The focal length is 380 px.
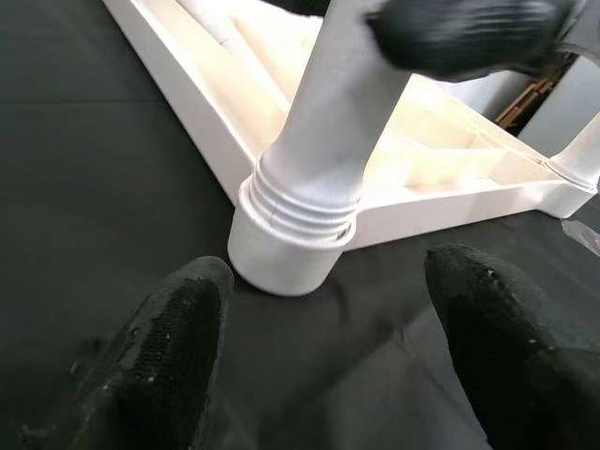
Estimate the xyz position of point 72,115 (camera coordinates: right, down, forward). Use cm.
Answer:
(-14.5, -7.0, 24.0)

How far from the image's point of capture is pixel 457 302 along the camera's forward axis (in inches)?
3.21

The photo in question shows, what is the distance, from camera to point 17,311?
0.464ft

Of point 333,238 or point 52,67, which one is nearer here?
point 333,238

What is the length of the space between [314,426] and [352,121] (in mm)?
117

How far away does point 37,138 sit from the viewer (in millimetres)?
215

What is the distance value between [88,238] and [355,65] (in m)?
0.140

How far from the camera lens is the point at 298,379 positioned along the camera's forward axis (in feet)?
0.535

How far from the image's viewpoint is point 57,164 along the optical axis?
205 millimetres

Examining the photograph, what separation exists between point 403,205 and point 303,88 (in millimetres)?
110

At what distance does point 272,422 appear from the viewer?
0.478 feet

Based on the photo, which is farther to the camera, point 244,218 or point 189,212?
point 189,212

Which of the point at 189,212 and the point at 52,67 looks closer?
the point at 189,212

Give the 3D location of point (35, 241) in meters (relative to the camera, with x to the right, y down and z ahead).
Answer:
(-0.116, 0.007, 0.165)

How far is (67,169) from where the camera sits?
0.205 metres

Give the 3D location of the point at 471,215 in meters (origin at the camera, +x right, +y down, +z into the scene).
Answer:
(0.135, -0.009, 0.305)

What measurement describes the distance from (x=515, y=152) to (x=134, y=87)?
1.198 feet

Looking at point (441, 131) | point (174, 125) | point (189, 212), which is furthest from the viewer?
point (441, 131)

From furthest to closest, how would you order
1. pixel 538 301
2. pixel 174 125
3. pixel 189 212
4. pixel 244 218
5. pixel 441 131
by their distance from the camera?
1. pixel 441 131
2. pixel 174 125
3. pixel 189 212
4. pixel 244 218
5. pixel 538 301

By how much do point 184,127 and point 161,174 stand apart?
2.24 inches

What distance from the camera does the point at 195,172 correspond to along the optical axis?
235 mm

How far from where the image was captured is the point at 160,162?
9.17 inches

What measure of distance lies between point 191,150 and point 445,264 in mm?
202
